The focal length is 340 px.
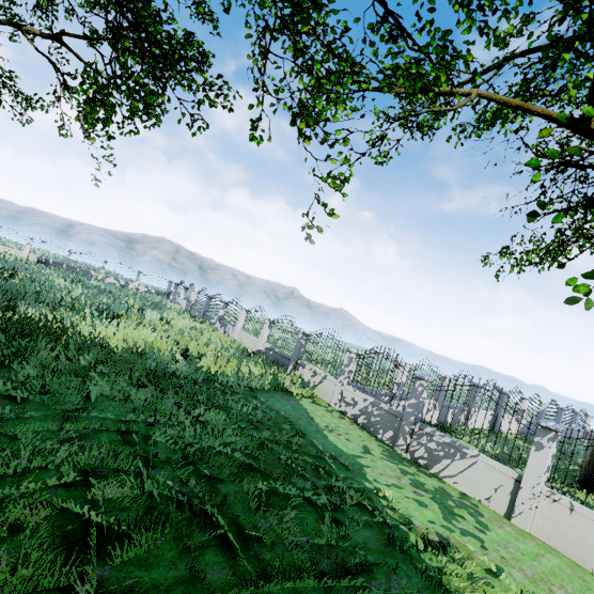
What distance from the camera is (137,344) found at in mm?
11761

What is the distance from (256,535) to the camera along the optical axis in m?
4.35

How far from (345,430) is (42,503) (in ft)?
26.5

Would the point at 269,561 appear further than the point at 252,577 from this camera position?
Yes

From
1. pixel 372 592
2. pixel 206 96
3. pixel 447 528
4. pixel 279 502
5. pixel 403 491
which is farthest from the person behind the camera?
pixel 206 96

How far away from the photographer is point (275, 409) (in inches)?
396

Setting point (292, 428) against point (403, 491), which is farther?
point (292, 428)

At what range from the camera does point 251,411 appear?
30.1ft

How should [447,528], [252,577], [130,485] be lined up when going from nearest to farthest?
[252,577], [130,485], [447,528]

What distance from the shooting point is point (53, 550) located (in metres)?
3.05

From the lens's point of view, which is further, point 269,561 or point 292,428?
point 292,428

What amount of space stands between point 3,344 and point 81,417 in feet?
12.1

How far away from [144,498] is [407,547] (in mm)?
3898

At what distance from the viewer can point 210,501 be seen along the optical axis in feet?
15.4

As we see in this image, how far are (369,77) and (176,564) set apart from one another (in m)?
18.6

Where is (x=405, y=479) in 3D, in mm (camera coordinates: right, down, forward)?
(2511, 4257, 7925)

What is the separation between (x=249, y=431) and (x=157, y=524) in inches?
139

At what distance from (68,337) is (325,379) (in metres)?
8.92

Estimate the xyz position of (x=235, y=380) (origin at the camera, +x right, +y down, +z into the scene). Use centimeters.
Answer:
(-207, 283, 1132)

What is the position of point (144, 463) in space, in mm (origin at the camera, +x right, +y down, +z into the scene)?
(-2348, 2567, 5151)

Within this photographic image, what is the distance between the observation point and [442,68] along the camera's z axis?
9117mm

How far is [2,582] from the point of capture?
8.86ft

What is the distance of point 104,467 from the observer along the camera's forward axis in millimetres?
4723
